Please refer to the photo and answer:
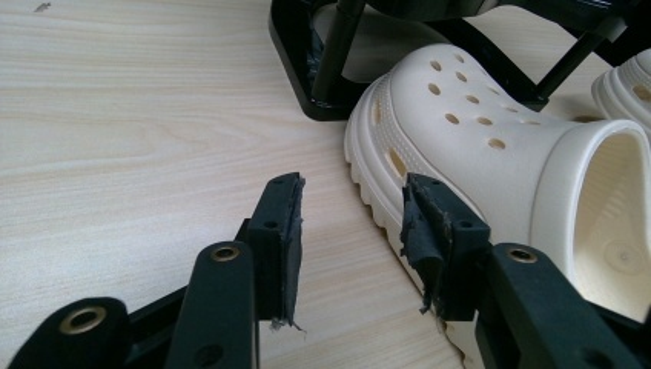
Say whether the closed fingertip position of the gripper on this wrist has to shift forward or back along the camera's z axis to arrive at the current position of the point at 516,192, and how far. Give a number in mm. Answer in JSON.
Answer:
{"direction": "forward", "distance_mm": 27}

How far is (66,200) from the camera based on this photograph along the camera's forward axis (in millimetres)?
164

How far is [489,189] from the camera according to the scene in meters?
0.148

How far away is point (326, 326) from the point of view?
16.1 centimetres

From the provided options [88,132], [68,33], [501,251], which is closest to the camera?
[501,251]

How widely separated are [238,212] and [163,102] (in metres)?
0.097

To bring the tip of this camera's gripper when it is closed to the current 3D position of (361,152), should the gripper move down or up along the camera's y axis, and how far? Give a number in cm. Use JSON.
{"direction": "up", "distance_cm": 2.7}

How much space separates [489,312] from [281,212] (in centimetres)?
5.2

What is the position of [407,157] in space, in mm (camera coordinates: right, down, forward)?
(44, -14, 177)

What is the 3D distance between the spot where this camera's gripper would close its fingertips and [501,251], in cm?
5.1

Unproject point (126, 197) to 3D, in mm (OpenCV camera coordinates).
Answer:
(-104, 7, 173)

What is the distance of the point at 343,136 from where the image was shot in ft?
0.805

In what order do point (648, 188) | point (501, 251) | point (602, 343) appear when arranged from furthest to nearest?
point (648, 188)
point (501, 251)
point (602, 343)

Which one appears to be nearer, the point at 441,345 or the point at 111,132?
the point at 441,345

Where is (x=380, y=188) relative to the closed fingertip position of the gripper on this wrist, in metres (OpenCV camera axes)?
(0.021, -0.005, 0.077)

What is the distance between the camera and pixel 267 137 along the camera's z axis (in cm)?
22.5

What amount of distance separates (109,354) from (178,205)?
13.5cm

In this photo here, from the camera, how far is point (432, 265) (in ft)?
0.257

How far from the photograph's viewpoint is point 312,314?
0.534 feet

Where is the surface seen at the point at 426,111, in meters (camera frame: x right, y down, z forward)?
(0.054, -0.039, 0.178)

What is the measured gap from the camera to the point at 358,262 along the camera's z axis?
0.612 ft

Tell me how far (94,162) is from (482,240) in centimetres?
19.4

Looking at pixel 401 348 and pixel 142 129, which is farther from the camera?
pixel 142 129

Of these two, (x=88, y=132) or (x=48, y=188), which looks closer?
(x=48, y=188)

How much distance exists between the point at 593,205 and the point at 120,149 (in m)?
0.260

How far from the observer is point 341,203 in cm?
20.8

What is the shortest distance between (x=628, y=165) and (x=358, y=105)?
0.475 feet
